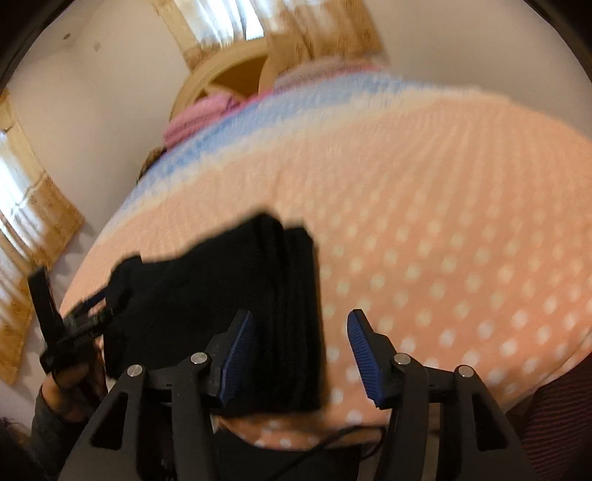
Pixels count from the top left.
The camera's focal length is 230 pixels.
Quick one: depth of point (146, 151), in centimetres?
181.9cm
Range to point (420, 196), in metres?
0.157m
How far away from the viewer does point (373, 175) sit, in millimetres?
201mm
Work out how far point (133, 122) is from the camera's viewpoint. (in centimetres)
155.9cm
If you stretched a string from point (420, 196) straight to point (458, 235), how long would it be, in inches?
1.8in
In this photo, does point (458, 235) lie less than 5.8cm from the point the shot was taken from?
No
